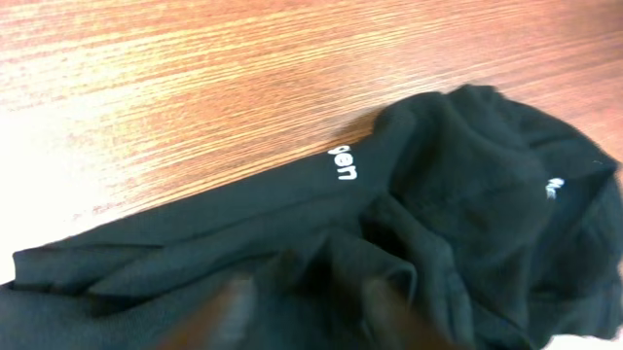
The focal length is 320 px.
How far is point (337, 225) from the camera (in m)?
0.171
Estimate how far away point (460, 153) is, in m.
0.176
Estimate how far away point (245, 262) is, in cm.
15.6
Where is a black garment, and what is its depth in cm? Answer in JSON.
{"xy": [449, 223], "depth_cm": 18.3}
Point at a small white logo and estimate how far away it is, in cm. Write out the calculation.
Location: (347, 169)
Edges: (337, 147), (350, 179)
Span in the image = sqrt((350 - 337)^2 + (179 - 147)^2) = 35 px
Physical span: about 2.0 cm
Distance = focal length * physical span / span in the image = 320 * 2.0 / 35 = 18.3 cm
